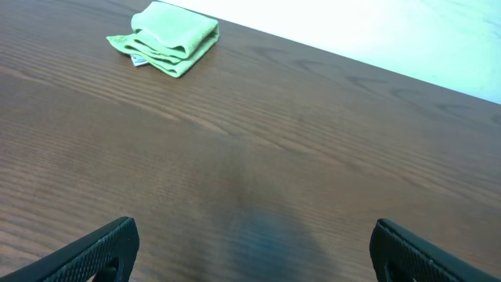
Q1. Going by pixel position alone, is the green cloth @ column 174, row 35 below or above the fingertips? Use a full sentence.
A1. In the frame, the green cloth @ column 174, row 35 is above the fingertips.

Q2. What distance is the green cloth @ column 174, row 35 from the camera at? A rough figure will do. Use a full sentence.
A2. The green cloth @ column 174, row 35 appears at a camera distance of 389 mm.

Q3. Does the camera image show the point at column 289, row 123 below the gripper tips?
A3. No.

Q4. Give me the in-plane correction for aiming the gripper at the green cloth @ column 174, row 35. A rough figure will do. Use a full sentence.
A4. The lateral and vertical move bringing the gripper in line with the green cloth @ column 174, row 35 is 120 mm left and 48 mm up.

